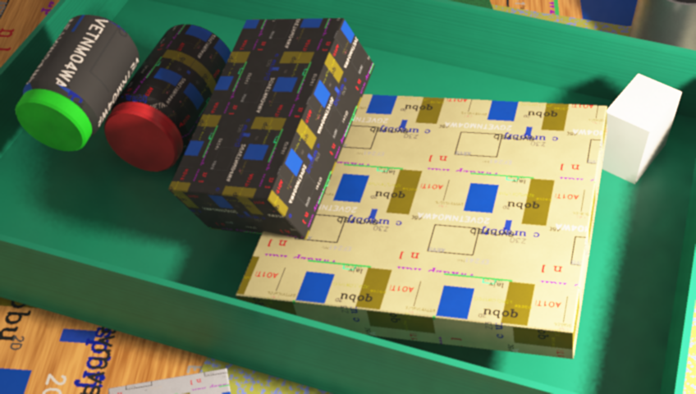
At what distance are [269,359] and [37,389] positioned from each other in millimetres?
174

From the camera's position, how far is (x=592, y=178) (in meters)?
0.813

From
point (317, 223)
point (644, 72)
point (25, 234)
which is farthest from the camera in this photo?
point (644, 72)

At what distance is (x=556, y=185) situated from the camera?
814 millimetres

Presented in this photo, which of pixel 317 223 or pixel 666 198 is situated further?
pixel 666 198

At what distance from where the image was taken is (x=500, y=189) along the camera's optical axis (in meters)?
0.821

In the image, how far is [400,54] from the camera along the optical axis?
1.058m

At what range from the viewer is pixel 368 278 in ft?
2.553

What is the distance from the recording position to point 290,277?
2.597ft

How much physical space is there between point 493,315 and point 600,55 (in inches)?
13.84

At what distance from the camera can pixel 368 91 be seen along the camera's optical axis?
3.344 ft

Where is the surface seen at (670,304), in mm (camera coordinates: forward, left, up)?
(844, -255, -85)

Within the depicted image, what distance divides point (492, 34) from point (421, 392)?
0.397 metres

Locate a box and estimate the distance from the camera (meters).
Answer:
(448, 226), 0.802 meters

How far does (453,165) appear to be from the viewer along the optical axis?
84.8 cm

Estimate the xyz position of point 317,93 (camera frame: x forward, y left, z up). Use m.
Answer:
(0.814, 0.024, 0.079)

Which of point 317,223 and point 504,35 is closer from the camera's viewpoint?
point 317,223

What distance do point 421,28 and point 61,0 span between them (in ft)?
1.116

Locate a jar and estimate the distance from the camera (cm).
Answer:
(167,98), 90.2 cm
